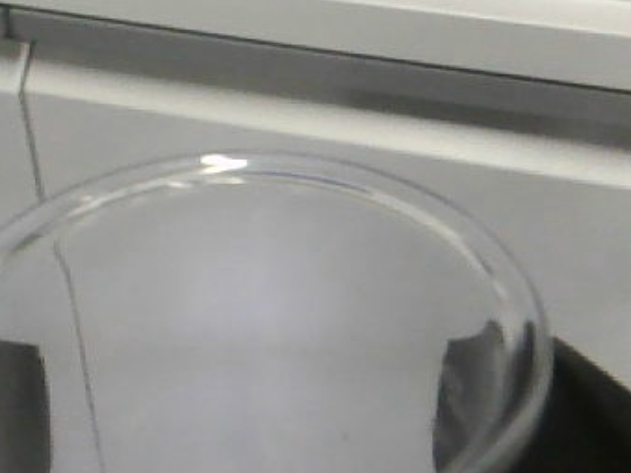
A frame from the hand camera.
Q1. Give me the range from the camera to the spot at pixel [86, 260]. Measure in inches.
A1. 4.5 in

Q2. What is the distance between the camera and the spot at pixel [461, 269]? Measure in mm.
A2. 114 mm

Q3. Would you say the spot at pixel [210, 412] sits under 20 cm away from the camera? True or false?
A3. false

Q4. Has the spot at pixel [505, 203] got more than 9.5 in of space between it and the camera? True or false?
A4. true

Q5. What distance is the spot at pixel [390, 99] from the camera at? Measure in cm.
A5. 39.3 cm

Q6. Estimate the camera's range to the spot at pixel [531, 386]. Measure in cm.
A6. 10.1 cm

